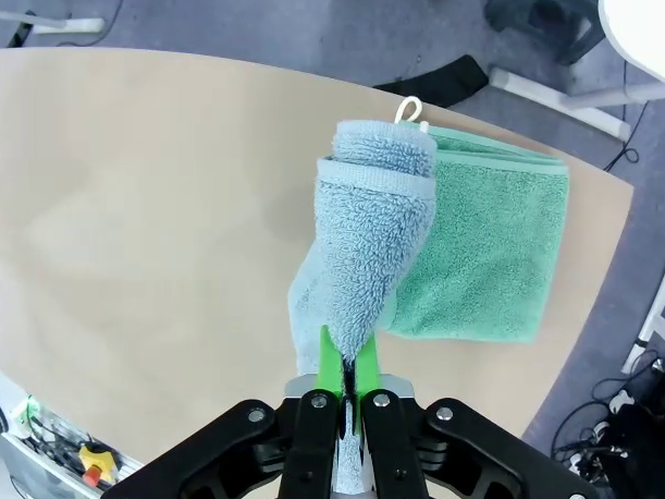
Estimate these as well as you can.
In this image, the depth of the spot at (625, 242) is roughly 112.6 cm.
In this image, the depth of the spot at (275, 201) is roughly 37.3 cm.
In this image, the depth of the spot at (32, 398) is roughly 73.1 cm.
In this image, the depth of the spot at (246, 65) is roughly 34.5 cm.
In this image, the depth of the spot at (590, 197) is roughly 31.9 cm.
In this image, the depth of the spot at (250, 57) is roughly 119.4 cm.
